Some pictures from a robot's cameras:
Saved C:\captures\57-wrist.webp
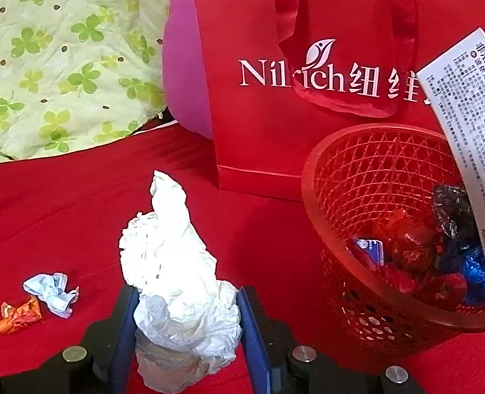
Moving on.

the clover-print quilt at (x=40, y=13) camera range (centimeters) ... 69.3
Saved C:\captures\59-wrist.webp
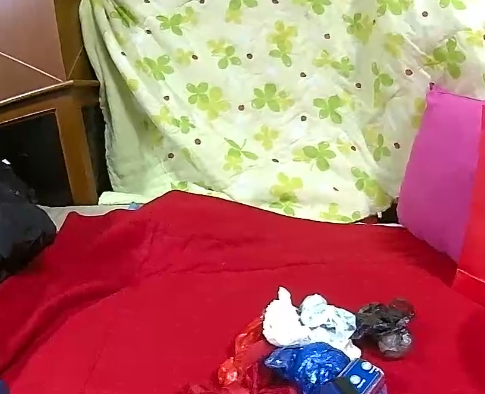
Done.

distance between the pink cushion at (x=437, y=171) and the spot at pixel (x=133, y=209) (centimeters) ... 71.7
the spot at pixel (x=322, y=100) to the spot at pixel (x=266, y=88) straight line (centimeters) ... 18.1
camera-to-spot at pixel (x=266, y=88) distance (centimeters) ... 113.8
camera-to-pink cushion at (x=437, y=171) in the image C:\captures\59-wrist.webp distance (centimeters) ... 74.0
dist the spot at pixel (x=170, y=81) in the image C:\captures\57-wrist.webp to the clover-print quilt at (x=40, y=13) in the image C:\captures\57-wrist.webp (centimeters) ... 54.0
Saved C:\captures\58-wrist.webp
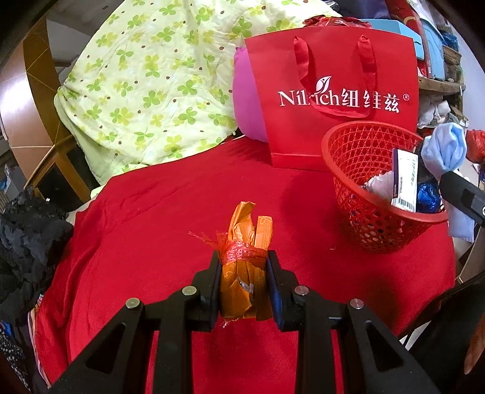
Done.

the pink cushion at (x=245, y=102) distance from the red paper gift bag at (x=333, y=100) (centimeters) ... 33.8
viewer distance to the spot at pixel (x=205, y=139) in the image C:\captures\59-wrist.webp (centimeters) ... 106.4
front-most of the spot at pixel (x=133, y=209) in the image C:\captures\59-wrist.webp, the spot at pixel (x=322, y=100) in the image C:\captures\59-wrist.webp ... spot at pixel (x=133, y=209) in the image C:\captures\59-wrist.webp
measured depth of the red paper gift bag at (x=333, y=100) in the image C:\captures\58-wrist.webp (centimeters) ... 29.2
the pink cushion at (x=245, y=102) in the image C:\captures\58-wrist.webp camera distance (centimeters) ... 55.1
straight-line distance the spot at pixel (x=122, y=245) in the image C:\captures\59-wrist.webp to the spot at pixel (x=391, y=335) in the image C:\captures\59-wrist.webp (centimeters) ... 54.8
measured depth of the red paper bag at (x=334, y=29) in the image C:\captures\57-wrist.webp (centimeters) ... 30.3
